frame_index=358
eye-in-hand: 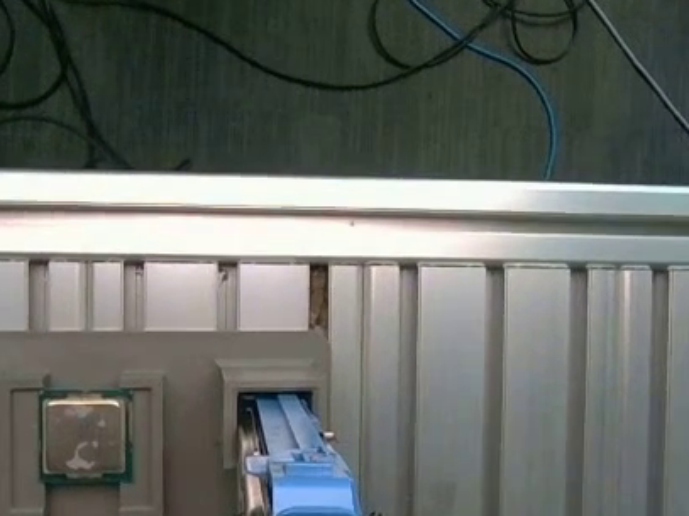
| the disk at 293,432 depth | 18.6 centimetres |
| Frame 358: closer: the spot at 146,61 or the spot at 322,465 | The spot at 322,465 |
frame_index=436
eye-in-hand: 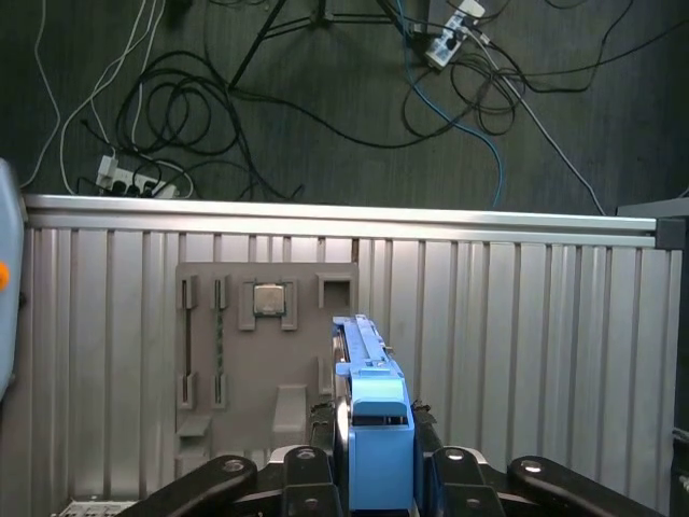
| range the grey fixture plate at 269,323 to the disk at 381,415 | 37.1 centimetres |
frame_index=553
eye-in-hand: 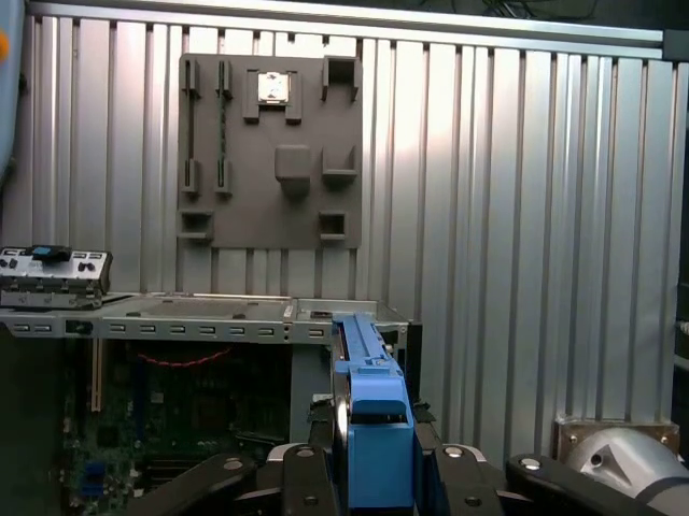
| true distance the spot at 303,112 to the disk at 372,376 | 40.9 centimetres |
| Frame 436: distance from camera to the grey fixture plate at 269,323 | 48.7 centimetres |
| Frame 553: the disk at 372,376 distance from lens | 13.9 centimetres |
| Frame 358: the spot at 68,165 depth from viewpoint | 106.7 centimetres |
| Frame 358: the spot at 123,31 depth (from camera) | 109.6 centimetres |
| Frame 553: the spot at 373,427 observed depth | 12.9 centimetres |
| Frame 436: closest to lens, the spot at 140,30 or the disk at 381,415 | The disk at 381,415 |
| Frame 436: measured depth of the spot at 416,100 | 135.8 centimetres |
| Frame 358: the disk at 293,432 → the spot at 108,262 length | 13.3 centimetres |
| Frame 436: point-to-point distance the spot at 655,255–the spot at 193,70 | 129.1 centimetres |
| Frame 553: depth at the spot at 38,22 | 47.1 centimetres |
